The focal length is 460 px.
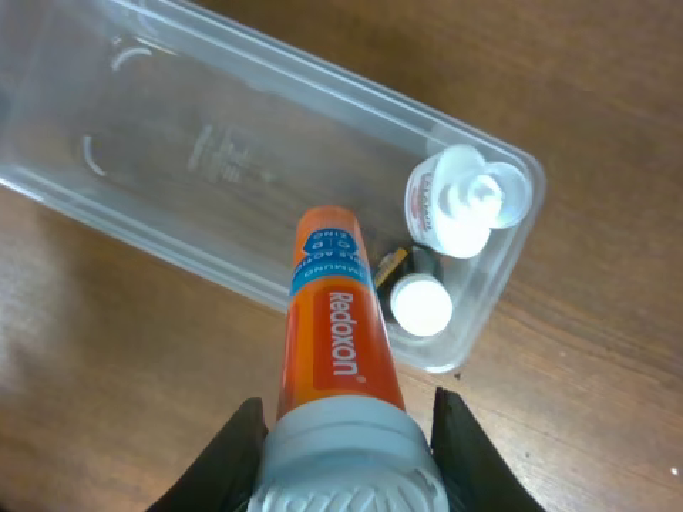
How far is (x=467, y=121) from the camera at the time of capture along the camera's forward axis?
347 mm

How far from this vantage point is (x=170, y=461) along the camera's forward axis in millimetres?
375

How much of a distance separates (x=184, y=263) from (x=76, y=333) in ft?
0.594

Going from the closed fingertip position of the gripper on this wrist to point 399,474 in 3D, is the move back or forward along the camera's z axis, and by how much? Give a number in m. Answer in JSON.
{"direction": "back", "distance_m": 0.022}

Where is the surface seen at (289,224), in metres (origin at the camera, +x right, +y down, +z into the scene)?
(-0.040, -0.025, 0.355)

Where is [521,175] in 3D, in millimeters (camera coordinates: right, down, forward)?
(96, -43, 250)

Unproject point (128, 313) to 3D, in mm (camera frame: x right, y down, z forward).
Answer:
(-171, 46, 364)

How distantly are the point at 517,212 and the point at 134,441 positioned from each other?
34.2 cm

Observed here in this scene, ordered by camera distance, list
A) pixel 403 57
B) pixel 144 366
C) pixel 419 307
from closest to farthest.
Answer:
pixel 419 307 → pixel 403 57 → pixel 144 366

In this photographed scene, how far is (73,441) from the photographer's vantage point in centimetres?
37.5

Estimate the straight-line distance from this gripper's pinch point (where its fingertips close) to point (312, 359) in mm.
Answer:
13

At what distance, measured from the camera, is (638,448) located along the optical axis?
1.208ft

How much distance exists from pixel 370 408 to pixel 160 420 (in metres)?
0.344

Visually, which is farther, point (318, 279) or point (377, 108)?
point (377, 108)

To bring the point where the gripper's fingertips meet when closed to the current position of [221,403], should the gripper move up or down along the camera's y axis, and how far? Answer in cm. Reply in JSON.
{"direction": "down", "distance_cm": 8.4}

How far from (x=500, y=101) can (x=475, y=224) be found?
0.151 meters

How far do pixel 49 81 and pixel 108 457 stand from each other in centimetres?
29.4

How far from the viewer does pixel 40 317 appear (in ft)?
1.200

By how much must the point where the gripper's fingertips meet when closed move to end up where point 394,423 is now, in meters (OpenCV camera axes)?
(0.013, -0.005, -0.013)

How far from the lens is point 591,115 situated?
346 millimetres

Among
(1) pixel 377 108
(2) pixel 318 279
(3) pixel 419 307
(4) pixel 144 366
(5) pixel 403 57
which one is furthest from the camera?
(4) pixel 144 366

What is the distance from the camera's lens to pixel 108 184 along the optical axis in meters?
0.354

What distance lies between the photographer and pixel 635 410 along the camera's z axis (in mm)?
365

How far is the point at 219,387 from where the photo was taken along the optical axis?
0.368 m

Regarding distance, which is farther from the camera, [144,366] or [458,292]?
[144,366]

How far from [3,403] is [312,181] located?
12.47 inches

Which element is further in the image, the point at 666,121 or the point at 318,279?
the point at 666,121
